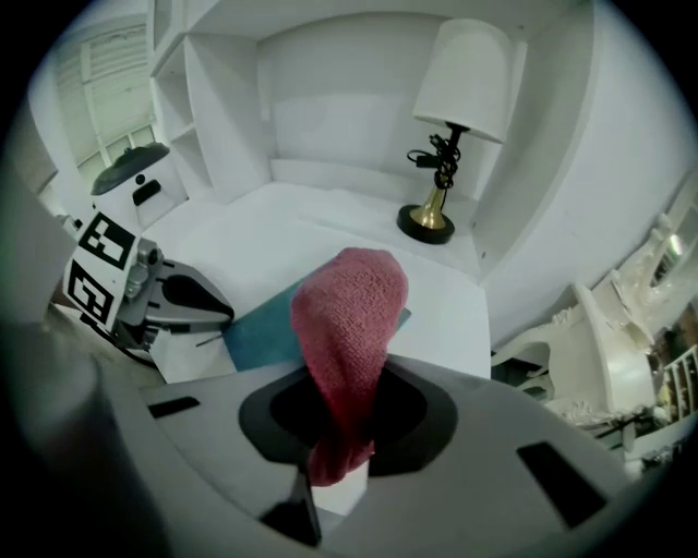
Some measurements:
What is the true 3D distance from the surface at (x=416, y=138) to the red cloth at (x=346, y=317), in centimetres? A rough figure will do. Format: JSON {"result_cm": 48}
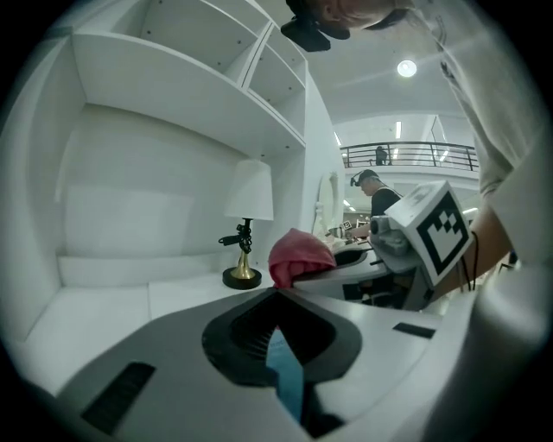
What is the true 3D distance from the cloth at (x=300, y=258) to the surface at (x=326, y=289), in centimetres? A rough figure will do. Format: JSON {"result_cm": 4}
